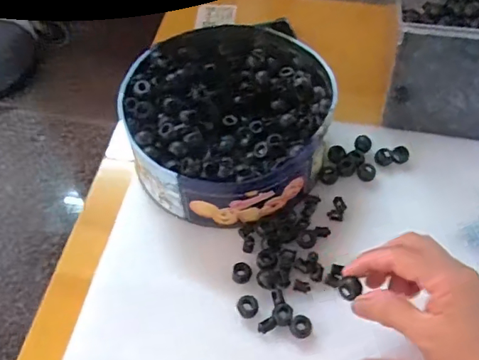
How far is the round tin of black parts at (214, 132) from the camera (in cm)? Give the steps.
Edges: (117, 107), (335, 107)
Physical size ≈ 20.6 cm
Apparent size = 335 - 117 = 218 px
Focal length ≈ 510 px
Depth = focal length * physical size / apparent size = 510 * 20.6 / 218 = 48.2 cm
